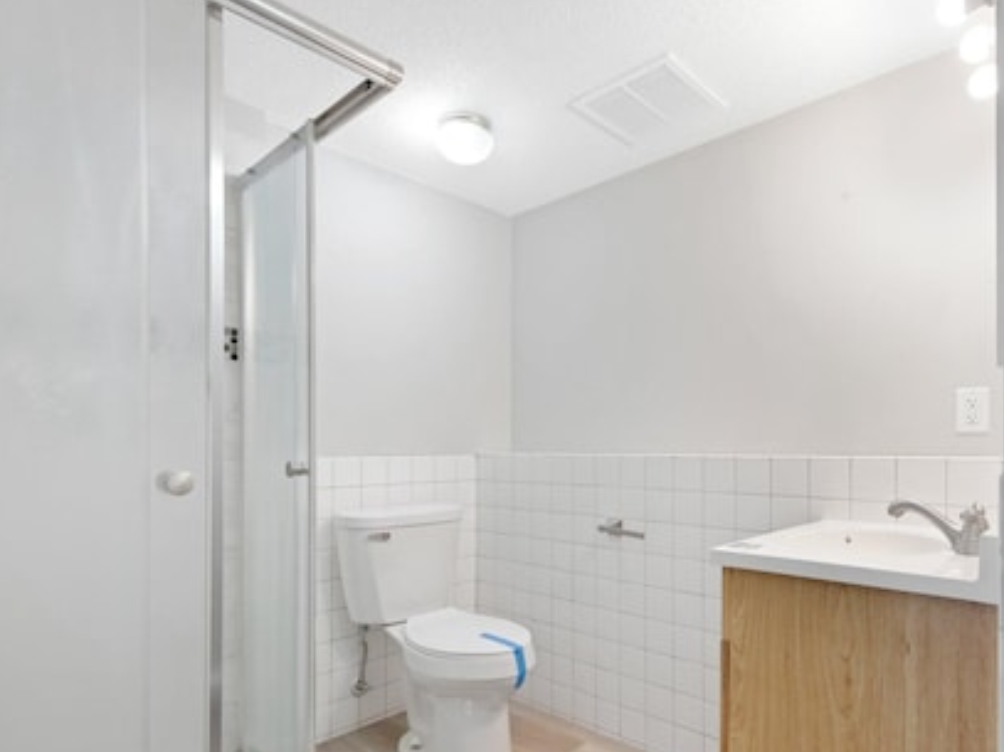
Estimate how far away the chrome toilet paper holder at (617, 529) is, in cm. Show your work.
Endpoints: (596, 528), (644, 533)
Actual size: about 16.9 cm
Size in the image = sqrt((644 - 596)^2 + (533 - 528)^2) = 48 px
Focal length: about 570 px
Distance from the camera = focal length * actual size / size in the image = 570 * 16.9 / 48 = 200.7 cm
